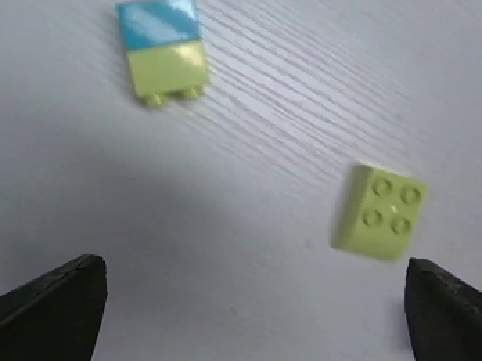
[request] If a vertical crop line were drawn between the blue-topped brick at (162, 49) and the legos, which side, left or right, should you keep to retain the legos?
A. right
B. left
[reply] A
[request] For someone standing in front of the camera and facing it, is the blue-topped brick at (162, 49) to their left or right?
A. right
B. left
[reply] A
[request] Compared with the left side of the image, does the right side show less or more of the legos?
A. more
B. less
[reply] A
